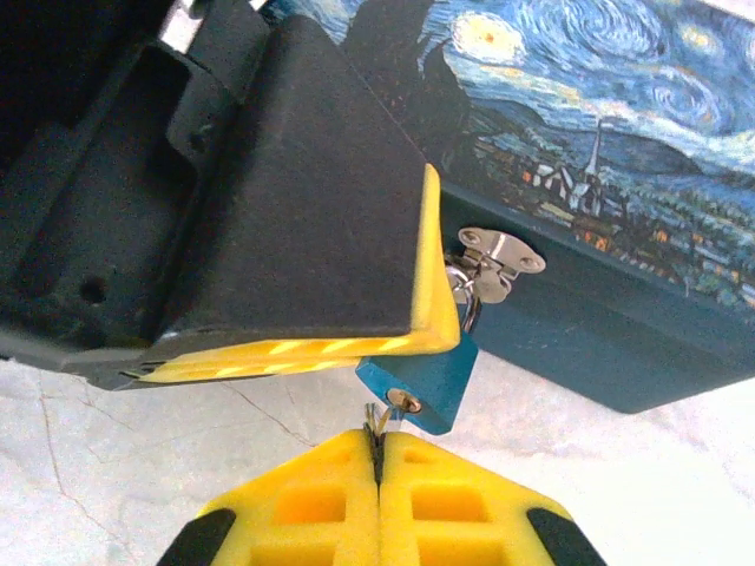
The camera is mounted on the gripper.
[request] What vertical correction in the tool frame aligns the tool tip with the padlock, in meters? Digits only. Positive means down.
[reply] -0.011
[request] What is the projected distance from the fingertips to the padlock along the approach direction, in meters? Digits only.
[reply] 0.009
[request] Lateral shift needed to align the end effector with the padlock, in meters? Digits only. Use signs: + is right.
[reply] 0.010
